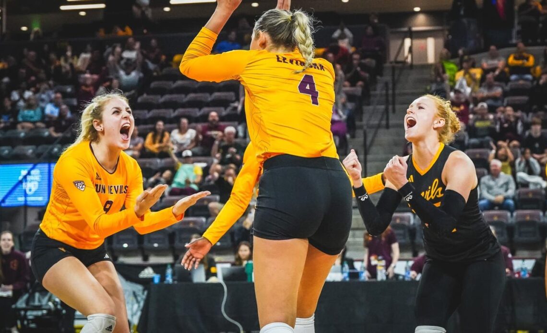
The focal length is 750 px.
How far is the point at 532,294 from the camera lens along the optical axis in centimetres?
802

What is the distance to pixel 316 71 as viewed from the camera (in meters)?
3.67

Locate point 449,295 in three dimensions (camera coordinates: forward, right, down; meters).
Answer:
(4.29, 1.01, 0.74)

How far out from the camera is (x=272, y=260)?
3.41 meters

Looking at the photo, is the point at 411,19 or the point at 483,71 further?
the point at 411,19

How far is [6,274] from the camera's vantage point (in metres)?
10.2

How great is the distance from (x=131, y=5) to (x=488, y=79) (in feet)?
41.9

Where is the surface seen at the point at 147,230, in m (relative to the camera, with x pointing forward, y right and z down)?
(4.70, -0.79, 0.40)

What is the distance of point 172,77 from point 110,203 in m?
13.7

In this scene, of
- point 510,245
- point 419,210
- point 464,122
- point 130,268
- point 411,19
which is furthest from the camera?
point 411,19

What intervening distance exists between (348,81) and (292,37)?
1297cm

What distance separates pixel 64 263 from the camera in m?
4.57

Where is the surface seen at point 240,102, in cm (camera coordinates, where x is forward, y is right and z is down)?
(1541, -68, -132)

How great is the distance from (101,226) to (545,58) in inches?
509

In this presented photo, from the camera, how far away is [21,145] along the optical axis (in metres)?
15.6

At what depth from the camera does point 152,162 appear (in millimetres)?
13664

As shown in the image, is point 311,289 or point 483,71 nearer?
point 311,289

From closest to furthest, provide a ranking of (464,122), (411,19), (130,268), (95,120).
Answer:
1. (95,120)
2. (130,268)
3. (464,122)
4. (411,19)

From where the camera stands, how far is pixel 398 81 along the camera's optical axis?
1772 centimetres

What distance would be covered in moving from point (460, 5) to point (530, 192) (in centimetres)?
804

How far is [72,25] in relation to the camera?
2488cm

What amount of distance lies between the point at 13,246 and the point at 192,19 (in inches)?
587

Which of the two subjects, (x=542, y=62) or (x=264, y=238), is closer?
(x=264, y=238)
